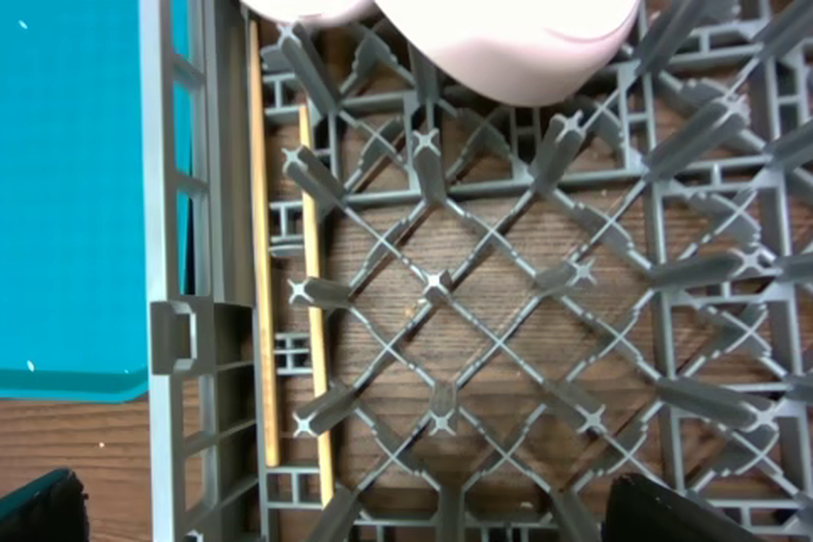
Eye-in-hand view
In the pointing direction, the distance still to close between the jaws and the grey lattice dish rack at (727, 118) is 14cm.
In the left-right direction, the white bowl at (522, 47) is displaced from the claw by 6cm right.
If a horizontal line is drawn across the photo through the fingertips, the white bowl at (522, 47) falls above it.
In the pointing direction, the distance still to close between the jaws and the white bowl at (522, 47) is 13cm.
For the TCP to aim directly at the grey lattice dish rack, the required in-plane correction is 14cm right and 5cm up.
